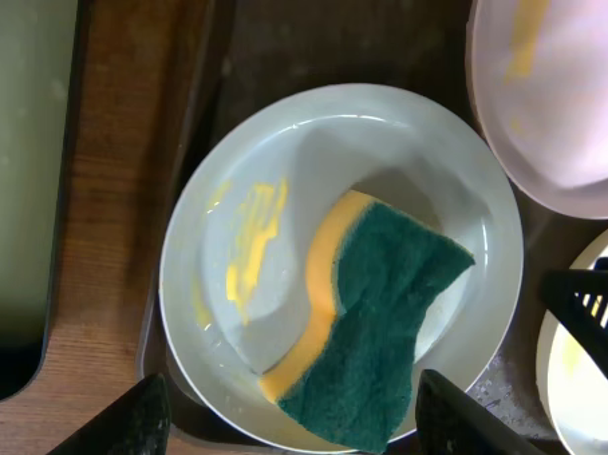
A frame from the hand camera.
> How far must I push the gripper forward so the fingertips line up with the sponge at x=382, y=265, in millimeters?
104 mm
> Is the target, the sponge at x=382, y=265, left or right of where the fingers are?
Right
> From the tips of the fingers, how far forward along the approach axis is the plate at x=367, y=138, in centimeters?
15.3 cm
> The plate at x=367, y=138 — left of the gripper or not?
No
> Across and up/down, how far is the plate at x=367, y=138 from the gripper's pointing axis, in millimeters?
Right: 37 mm, up: 22 mm
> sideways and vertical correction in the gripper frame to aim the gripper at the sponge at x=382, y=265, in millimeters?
Right: 40 mm, down: 25 mm
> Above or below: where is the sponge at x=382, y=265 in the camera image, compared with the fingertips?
Above
